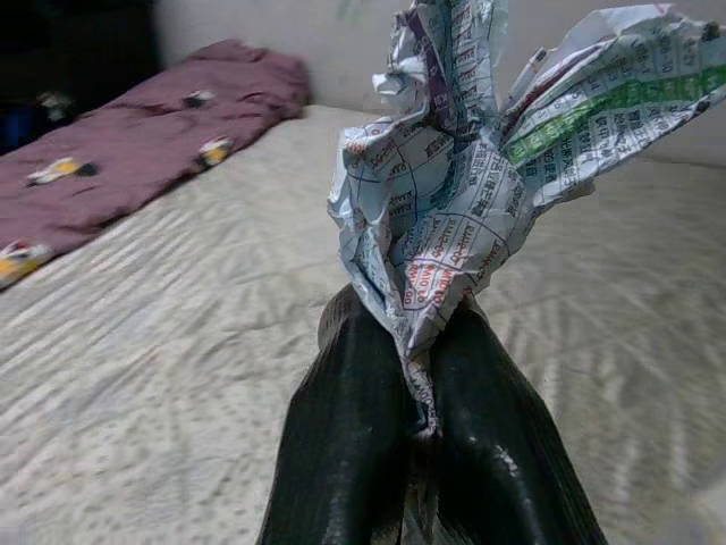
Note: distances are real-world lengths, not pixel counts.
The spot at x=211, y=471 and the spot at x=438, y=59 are 0.477 m apart.
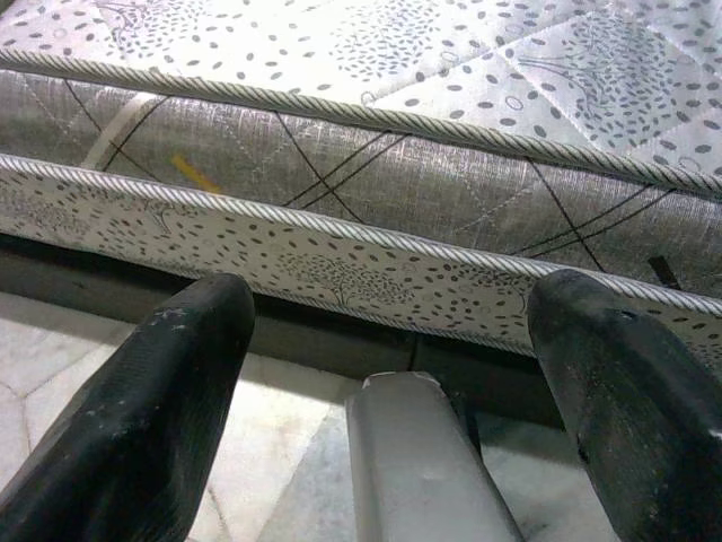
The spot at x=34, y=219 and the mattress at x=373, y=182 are 0.341 m apart.
